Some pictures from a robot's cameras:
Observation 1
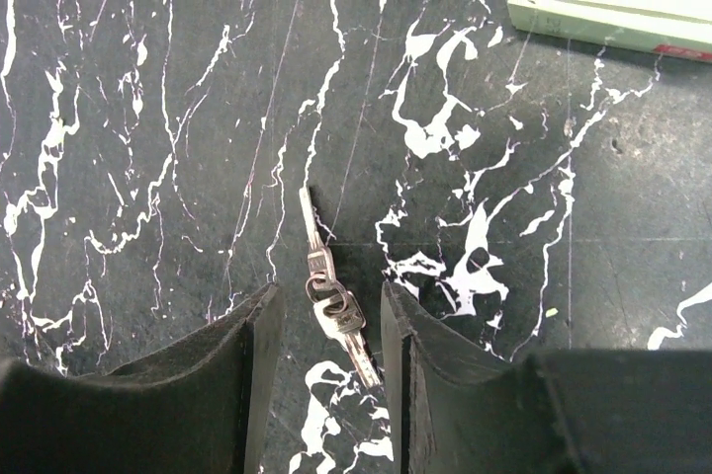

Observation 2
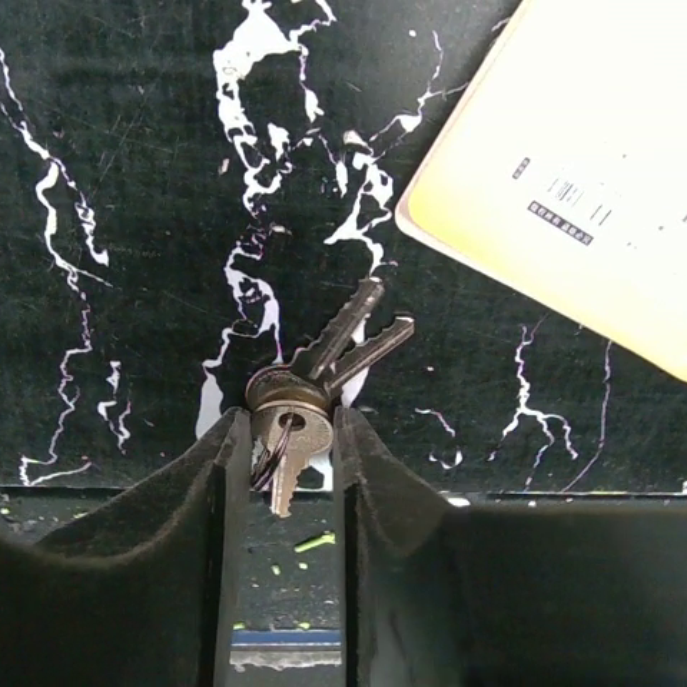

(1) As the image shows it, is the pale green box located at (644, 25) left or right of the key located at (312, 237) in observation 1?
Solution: Right
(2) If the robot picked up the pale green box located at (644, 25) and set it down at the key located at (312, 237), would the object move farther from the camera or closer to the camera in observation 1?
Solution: Farther
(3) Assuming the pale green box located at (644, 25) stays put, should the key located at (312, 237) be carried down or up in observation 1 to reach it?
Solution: Up
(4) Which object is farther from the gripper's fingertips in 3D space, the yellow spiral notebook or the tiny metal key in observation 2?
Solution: The yellow spiral notebook
